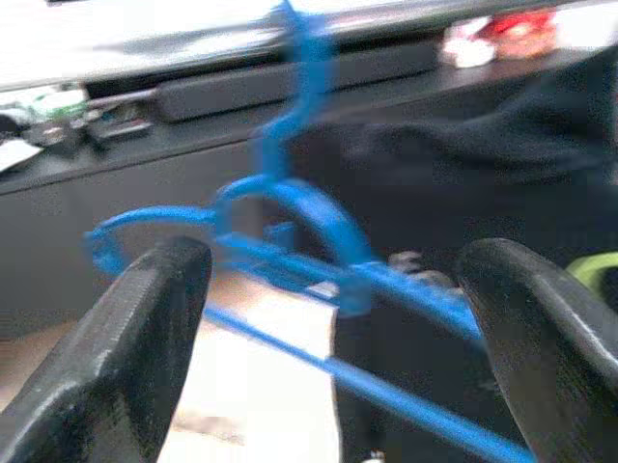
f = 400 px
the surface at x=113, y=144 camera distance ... 873 mm
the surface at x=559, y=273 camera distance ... 73 mm
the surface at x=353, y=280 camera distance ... 164 mm
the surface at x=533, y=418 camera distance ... 72 mm
